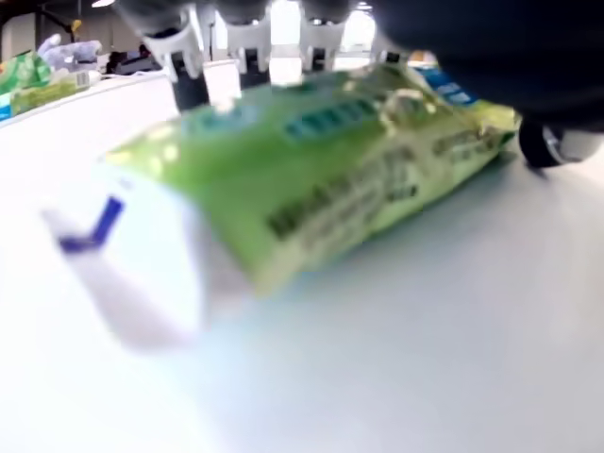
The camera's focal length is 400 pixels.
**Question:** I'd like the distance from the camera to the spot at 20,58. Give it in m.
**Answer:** Its depth is about 0.400 metres.

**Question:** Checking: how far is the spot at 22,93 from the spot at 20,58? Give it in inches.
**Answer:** approx 4.7 inches

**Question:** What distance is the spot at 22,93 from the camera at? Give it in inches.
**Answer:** Somewhere near 13.9 inches.

